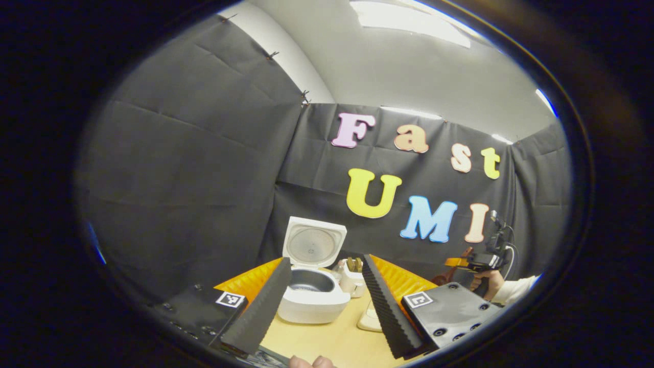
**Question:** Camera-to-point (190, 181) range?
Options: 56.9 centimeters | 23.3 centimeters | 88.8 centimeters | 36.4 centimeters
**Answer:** 56.9 centimeters

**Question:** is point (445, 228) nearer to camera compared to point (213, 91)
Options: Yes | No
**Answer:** No

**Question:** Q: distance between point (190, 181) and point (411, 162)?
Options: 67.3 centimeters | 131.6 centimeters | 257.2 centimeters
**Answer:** 131.6 centimeters

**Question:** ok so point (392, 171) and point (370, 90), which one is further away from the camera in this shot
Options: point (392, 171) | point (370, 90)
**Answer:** point (370, 90)

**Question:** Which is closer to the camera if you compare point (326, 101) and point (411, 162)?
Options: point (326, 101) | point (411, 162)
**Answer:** point (411, 162)

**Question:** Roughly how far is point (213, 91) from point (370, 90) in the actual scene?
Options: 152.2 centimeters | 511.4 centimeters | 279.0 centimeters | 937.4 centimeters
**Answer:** 279.0 centimeters

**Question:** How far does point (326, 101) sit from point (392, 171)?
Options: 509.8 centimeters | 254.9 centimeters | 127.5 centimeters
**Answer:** 254.9 centimeters

